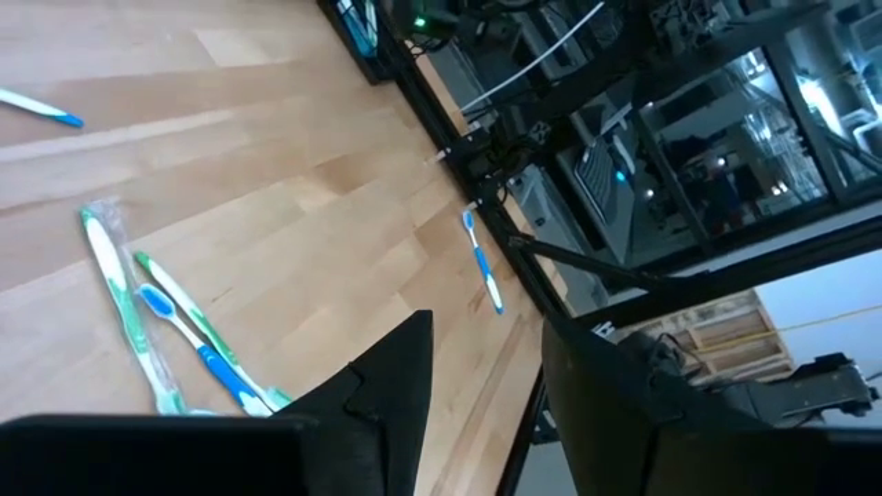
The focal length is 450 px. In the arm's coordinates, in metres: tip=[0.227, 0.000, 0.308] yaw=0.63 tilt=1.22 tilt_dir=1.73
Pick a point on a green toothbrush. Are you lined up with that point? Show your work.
Green toothbrush: at (270, 397)
Going straight down, the gripper lands at: (59, 482)
Gap right in the image ≈ 0.121 m
Gap up in the image ≈ 0.083 m
Image right, in the arm's axes = (cos(yaw), sin(yaw)) = (cos(0.63), sin(0.63)) = (0.808, 0.589)
Image up, in the arm's axes = (-sin(yaw), cos(yaw)) = (-0.589, 0.808)
Move = gap right * image right + gap up * image up = 0.121 * (0.808, 0.589) + 0.083 * (-0.589, 0.808) = (0.049, 0.138) m
Target = tip + move = (0.227, 0.000) + (0.049, 0.138) = (0.276, 0.138) m
Distance to move = sqrt(0.049^2 + 0.138^2) = 0.146 m
Lined up (within 0.02 m)? 0.146 >= 0.02, so no
